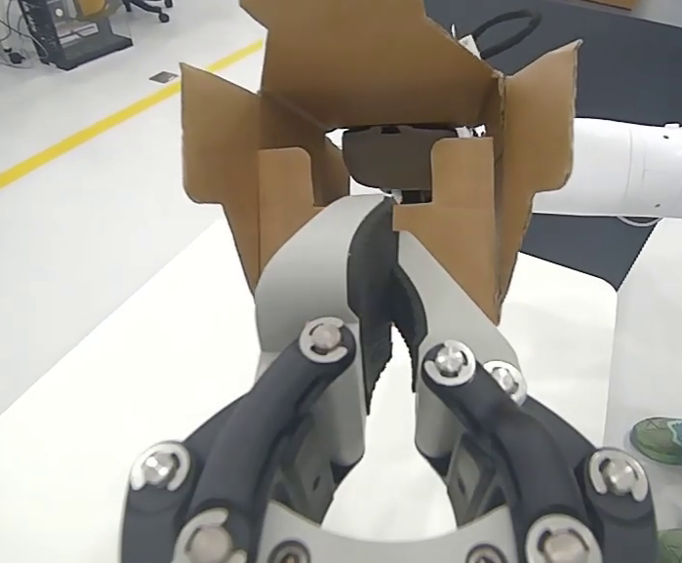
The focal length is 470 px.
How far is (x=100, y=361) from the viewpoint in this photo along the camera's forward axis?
57.3 centimetres

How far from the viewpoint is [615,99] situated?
948mm

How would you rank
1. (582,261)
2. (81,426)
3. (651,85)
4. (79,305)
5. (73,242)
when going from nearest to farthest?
(81,426) < (651,85) < (582,261) < (79,305) < (73,242)

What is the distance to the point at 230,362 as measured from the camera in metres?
0.57

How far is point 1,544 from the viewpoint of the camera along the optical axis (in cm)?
44.4

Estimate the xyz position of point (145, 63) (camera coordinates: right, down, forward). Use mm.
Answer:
(-1140, -1264, 2693)

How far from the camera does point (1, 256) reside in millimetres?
1638

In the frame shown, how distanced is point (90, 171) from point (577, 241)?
188.0cm

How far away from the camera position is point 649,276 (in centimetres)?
158.5

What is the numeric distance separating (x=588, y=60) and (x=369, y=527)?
99.8 centimetres

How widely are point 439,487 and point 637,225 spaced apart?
100.4 cm

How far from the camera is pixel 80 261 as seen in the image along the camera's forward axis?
5.343 ft

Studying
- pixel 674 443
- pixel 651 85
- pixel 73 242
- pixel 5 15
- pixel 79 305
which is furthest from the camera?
pixel 5 15

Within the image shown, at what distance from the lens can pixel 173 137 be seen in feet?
7.07

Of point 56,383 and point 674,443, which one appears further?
point 674,443

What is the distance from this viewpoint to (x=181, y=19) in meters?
3.23

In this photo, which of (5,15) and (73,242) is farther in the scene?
(5,15)

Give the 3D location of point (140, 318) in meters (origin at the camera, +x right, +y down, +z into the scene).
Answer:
(-0.252, 0.046, 0.617)

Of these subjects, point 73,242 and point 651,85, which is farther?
point 73,242

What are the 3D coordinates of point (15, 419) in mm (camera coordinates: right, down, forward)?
(-343, 145, 523)

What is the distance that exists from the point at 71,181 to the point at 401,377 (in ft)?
6.12

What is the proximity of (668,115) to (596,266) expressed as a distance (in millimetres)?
517

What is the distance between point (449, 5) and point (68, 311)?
4.542 ft
